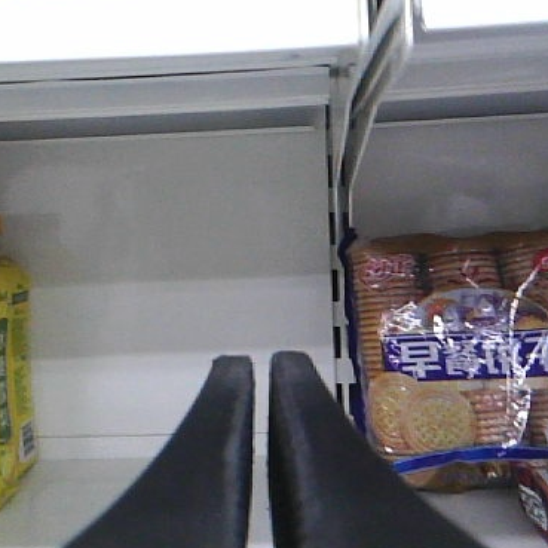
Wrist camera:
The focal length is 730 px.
What's the range from the camera to the biscuit bag seen at <480, 367>? approximately 20.9 in
What lateral offset separates the biscuit bag seen at <480, 367> from the gripper's fingertips? 6.5 in right
